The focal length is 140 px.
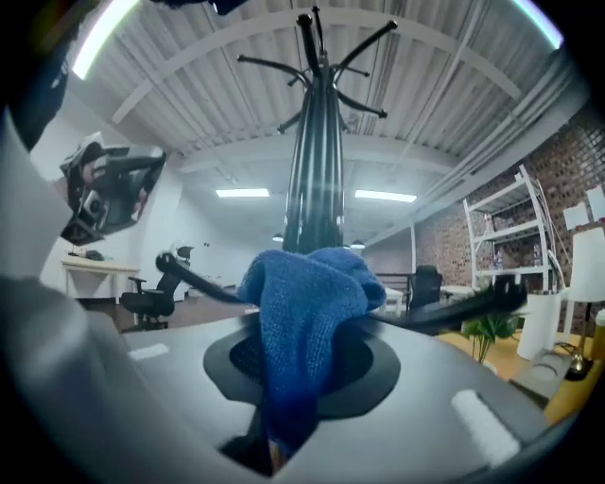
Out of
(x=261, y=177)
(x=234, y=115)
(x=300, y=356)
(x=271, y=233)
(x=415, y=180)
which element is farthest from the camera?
(x=271, y=233)

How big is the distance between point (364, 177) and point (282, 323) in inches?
128.27

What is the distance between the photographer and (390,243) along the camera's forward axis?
462.1 cm

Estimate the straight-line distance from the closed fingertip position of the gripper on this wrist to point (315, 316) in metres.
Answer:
0.043

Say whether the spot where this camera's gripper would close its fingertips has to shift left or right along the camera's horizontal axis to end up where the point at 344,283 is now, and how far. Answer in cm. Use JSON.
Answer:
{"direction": "right", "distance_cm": 2.8}

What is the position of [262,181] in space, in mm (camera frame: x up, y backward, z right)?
(1447, -3301, -1063)

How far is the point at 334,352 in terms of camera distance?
0.221 feet

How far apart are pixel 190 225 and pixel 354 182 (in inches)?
161.10

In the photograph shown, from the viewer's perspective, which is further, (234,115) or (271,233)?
(271,233)

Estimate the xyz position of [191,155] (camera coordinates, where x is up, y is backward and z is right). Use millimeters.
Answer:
(1703, -2183, -2305)

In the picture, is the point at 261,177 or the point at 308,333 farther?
the point at 261,177

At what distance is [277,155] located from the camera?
199.3 centimetres

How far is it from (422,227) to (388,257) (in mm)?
1894

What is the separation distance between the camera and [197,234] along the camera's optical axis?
3.239 metres

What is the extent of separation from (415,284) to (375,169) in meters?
2.166

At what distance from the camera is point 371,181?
2862 mm

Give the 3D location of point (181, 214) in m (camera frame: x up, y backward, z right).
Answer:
(0.599, -2.712, -2.894)

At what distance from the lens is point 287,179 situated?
124.41 inches

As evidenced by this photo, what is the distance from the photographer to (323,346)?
0.203 feet

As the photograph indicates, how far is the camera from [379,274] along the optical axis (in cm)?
330.1

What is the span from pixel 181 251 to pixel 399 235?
5311mm

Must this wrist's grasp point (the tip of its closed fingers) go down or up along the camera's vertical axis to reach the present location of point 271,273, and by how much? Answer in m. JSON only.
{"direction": "up", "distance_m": 0.034}

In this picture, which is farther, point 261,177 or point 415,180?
point 261,177

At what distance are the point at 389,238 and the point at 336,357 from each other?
218.00 inches

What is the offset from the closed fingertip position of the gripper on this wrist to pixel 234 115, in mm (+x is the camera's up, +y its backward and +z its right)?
(1835, -1437, -1007)

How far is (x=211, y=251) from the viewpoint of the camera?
3762 mm

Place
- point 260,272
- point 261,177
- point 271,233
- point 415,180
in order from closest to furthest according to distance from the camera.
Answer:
point 260,272, point 415,180, point 261,177, point 271,233
